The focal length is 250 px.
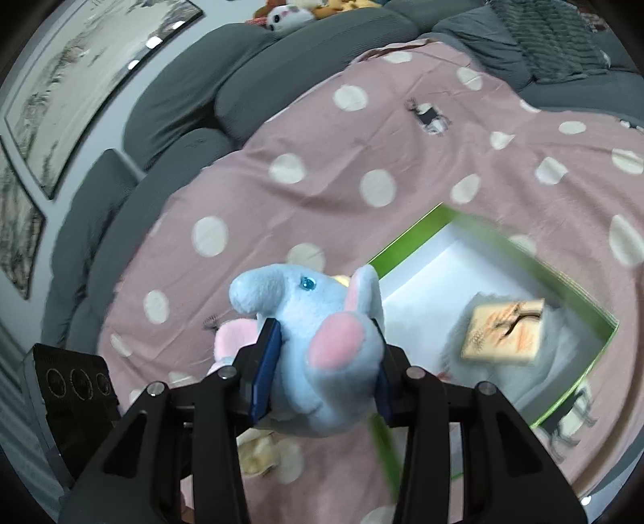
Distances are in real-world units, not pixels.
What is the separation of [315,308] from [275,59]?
2.223ft

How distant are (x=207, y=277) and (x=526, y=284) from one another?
483mm

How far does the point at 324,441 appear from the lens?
0.822 feet

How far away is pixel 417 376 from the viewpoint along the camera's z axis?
73 mm

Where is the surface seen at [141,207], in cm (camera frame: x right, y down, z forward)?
(-48.7, -15.3, 52.0)

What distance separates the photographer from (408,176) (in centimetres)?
44.2

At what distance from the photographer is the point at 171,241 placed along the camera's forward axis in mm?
418

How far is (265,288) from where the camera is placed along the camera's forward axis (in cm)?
11.3

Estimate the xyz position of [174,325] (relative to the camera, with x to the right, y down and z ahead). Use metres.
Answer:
(-0.304, 0.123, 0.430)

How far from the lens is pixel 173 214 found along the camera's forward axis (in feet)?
1.388

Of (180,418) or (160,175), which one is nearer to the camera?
(180,418)

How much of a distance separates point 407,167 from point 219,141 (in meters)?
0.444

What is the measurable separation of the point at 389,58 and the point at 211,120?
1.620 ft

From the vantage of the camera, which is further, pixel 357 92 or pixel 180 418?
pixel 357 92

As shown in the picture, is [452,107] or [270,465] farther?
[452,107]

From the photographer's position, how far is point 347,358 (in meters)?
0.081

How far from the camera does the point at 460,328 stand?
231 mm
